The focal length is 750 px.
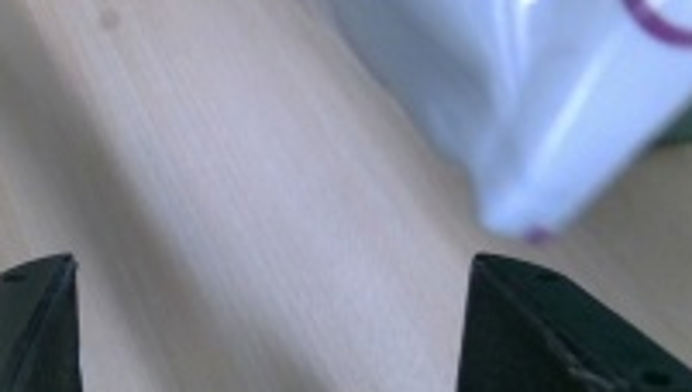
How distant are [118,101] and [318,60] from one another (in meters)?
0.05

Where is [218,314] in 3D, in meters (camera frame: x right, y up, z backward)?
(-0.029, -0.026, -0.164)

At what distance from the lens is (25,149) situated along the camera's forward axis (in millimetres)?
177

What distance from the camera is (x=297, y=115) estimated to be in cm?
18.8

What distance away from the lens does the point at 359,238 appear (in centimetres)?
17.5

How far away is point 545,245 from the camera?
181mm

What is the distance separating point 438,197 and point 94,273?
0.269 ft

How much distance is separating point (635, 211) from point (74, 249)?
12.9 centimetres

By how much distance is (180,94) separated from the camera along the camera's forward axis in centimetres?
18.8

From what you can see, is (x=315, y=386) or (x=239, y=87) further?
(x=239, y=87)

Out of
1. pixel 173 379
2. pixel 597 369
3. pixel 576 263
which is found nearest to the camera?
pixel 597 369

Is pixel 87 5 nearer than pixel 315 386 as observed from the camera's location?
No

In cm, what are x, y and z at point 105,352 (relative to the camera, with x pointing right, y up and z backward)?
(-5.3, -3.4, -15.7)

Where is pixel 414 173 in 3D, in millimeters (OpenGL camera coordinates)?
(15, 5, -184)

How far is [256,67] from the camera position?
0.634 feet

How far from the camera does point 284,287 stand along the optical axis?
6.63 inches

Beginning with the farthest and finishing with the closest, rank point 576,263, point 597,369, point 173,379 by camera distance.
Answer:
1. point 576,263
2. point 173,379
3. point 597,369

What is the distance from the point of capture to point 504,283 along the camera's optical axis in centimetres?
9.4

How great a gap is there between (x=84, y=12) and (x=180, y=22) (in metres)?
0.03

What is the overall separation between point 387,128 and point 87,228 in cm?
7.6

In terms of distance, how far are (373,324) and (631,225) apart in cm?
6.4

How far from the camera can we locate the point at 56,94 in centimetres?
18.5
